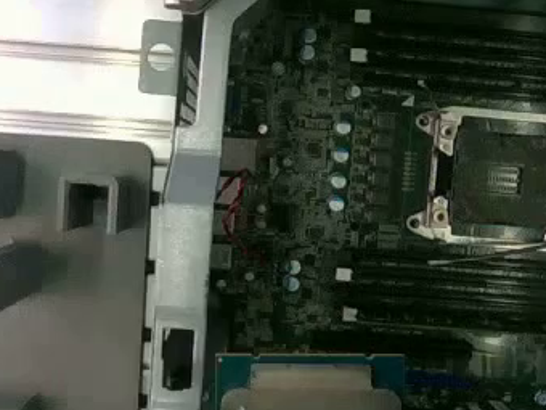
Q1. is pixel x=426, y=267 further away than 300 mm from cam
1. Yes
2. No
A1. 1

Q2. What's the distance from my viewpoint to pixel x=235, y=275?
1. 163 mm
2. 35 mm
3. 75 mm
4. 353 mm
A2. 4

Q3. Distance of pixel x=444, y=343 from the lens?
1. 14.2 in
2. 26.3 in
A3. 1

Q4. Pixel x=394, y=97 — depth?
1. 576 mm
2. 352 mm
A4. 2

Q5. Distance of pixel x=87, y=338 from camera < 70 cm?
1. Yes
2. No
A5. 1

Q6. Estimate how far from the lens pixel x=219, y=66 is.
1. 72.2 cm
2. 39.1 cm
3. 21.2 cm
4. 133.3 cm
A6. 3

